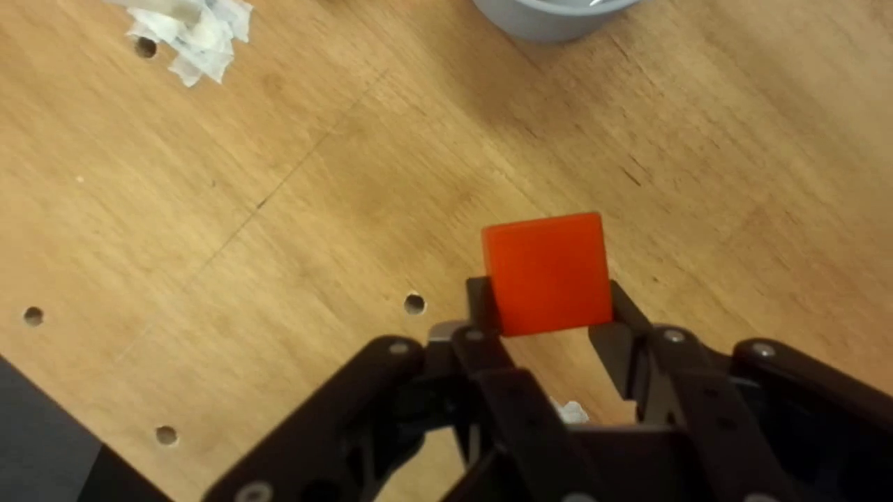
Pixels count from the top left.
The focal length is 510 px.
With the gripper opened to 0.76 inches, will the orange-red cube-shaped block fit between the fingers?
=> no
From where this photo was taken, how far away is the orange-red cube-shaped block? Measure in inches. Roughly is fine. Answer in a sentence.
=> The depth is 6 inches.
